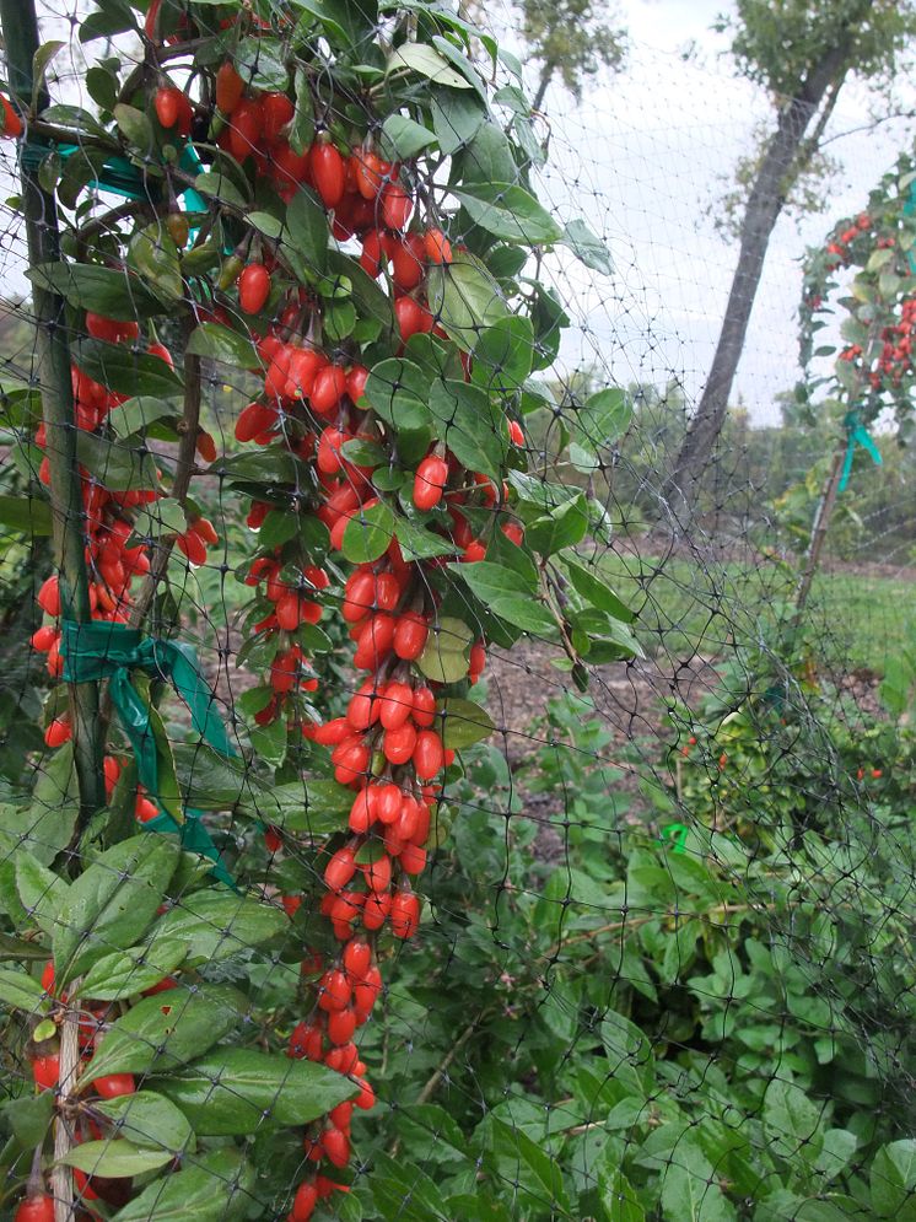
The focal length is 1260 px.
(1) Depth of the cluster of red berries at pixel <106, 532> from the viewer?
Solution: The camera is 558 millimetres from the cluster of red berries at pixel <106, 532>.
(2) Depth of the teal ribbon tie at pixel <134, 711> from the viewer?
Solution: The camera is 525 millimetres from the teal ribbon tie at pixel <134, 711>.
(3) Depth of the green leaf at pixel <254, 1092> from the viewer?
Solution: The camera is 485 millimetres from the green leaf at pixel <254, 1092>.
(4) Depth of point <87, 635> from the viewer?
Solution: The camera is 522 millimetres from point <87, 635>.
(5) Depth of point <556, 523> from the viewer?
Solution: The camera is 504 millimetres from point <556, 523>.
(6) Depth of point <353, 73> from the viewer?
Solution: The camera is 496 millimetres from point <353, 73>.
(7) Give me the range from the camera to point <467, 968>.
Solution: That's 716 millimetres.
